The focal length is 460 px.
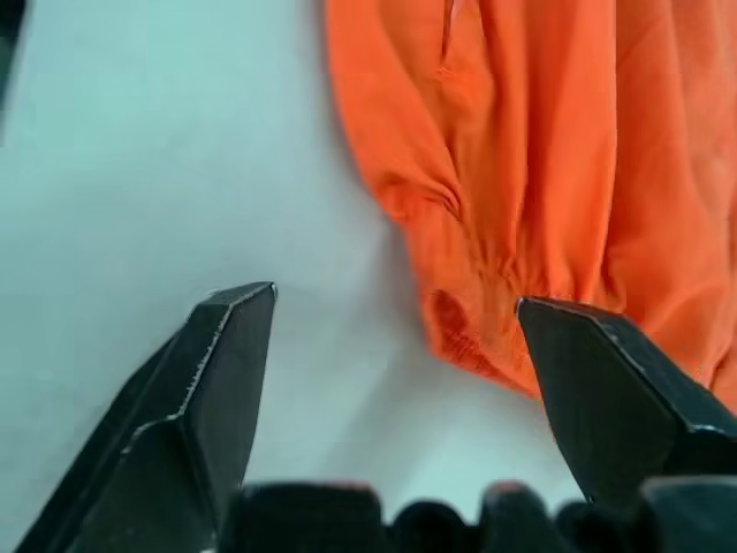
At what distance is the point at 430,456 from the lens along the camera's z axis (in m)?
0.151

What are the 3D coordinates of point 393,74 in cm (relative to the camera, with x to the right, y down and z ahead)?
(0.8, -5.2, 11.8)

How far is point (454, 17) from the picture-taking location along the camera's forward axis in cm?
13.1

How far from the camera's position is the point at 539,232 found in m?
0.137

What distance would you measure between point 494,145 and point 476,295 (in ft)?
0.150

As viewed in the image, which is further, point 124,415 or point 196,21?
point 196,21

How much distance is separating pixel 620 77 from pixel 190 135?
0.141 metres

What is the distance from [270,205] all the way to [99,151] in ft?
0.134

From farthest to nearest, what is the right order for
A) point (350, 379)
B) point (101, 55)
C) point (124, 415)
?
1. point (350, 379)
2. point (101, 55)
3. point (124, 415)

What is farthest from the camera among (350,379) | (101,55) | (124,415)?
(350,379)

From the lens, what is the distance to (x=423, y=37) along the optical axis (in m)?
0.125

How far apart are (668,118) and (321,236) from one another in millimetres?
123

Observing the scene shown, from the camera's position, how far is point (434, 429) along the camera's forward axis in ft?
0.498

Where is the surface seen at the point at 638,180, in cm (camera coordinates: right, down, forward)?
(9.3, -3.2, 15.3)

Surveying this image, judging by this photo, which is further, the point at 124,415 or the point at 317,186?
the point at 317,186

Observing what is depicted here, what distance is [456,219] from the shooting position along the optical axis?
0.127m

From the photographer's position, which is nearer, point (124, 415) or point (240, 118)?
point (124, 415)

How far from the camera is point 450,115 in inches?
5.08

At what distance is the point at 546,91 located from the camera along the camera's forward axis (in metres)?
0.138

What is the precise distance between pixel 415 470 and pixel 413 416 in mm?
18

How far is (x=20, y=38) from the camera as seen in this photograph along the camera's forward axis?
0.300 feet

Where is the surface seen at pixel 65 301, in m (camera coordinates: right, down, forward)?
(-0.063, 0.006, 0.095)

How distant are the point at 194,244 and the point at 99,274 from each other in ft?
0.070
